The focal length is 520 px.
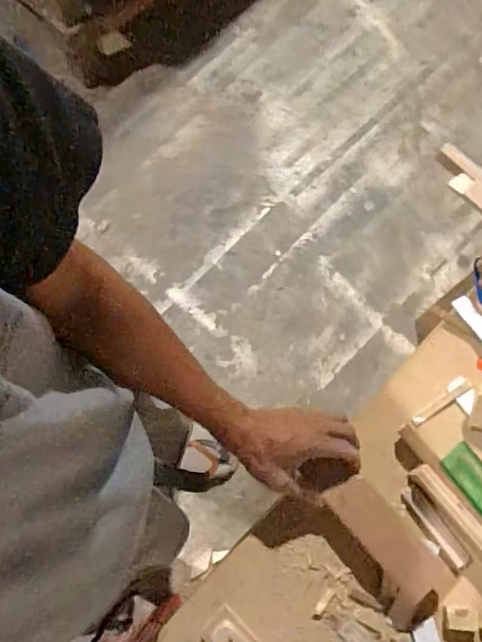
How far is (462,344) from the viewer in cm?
63.3

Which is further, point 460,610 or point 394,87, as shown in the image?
point 394,87

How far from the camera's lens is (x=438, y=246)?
1.502 m

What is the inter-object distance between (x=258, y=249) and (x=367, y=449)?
1.034 metres

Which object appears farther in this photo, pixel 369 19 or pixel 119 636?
pixel 369 19

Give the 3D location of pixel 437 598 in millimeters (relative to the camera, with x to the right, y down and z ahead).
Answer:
(218, 308, 546)

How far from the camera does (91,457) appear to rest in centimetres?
36.0

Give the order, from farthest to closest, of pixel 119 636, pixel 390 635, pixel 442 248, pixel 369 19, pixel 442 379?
pixel 369 19
pixel 442 248
pixel 119 636
pixel 442 379
pixel 390 635

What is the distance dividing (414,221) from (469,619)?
3.970 ft

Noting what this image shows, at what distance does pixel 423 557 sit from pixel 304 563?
0.135 m

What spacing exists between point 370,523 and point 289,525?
9.3 centimetres

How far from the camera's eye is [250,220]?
61.19 inches

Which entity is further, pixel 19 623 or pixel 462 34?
pixel 462 34

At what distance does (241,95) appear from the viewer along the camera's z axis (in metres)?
1.660

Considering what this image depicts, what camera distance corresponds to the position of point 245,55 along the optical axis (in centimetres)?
166.4

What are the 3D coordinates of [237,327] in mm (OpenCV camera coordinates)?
(-6, 21, 1492)

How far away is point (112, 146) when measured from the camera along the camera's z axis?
1.610 m

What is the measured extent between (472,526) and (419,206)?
1.186m

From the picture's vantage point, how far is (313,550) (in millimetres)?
574

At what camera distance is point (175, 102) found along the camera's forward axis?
5.443ft

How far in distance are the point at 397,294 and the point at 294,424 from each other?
1036 mm

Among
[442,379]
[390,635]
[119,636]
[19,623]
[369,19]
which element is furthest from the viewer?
[369,19]

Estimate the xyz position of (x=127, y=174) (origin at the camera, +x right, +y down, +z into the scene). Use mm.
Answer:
(-334, -433, 1598)
